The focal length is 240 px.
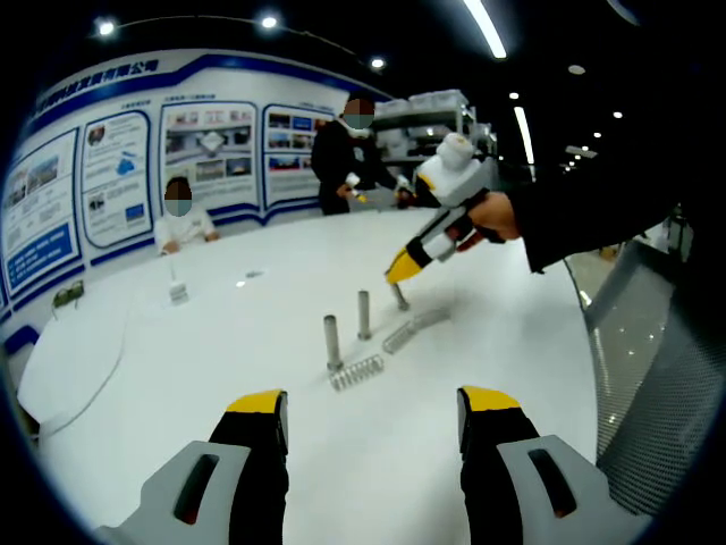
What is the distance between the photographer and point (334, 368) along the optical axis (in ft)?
0.74

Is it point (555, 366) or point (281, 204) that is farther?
point (281, 204)

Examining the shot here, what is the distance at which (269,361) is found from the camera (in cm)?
23.3

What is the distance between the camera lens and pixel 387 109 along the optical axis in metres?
2.26

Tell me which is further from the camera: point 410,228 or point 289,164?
point 289,164

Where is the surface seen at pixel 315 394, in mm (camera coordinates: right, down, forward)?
(-47, 104, 195)

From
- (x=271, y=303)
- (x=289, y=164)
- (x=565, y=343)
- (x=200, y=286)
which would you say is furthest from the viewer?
(x=289, y=164)

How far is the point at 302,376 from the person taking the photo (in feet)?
0.71

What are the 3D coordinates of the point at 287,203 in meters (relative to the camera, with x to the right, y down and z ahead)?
(-0.833, -0.776, 2.296)

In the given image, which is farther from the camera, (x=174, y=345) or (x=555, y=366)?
(x=174, y=345)

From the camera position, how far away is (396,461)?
133 mm

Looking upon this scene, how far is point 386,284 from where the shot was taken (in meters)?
0.42

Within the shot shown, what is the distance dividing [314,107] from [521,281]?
2733 millimetres

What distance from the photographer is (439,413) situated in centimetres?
17.1

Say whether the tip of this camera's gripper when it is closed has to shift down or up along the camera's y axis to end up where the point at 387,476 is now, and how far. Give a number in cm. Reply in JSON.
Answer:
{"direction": "down", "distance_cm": 7.4}

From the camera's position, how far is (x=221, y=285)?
0.42 m

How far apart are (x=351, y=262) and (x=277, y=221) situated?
201.7 centimetres

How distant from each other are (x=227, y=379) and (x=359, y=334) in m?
0.16

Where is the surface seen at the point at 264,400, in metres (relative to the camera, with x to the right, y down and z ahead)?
(-0.044, 0.052, 0.087)

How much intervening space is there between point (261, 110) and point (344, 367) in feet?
8.10

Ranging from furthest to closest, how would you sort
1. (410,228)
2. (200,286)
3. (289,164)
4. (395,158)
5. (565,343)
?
1. (395,158)
2. (289,164)
3. (410,228)
4. (200,286)
5. (565,343)

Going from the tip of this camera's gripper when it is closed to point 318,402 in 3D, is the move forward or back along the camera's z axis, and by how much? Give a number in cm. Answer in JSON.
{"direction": "forward", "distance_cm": 7.1}

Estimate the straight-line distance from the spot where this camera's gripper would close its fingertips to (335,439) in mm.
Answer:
78

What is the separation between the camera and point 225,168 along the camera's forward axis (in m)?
1.68

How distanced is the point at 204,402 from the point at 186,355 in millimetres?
91

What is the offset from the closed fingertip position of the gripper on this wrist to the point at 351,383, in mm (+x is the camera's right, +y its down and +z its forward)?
(-20, 39, 94)

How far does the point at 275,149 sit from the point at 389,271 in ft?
7.56
